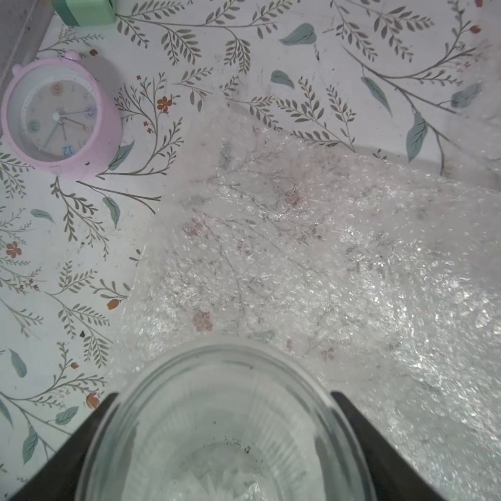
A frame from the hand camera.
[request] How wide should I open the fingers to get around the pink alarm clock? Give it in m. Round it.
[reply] About 0.09 metres.
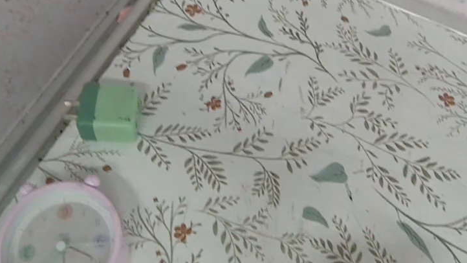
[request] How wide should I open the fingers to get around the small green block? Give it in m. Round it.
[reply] About 0.05 metres.
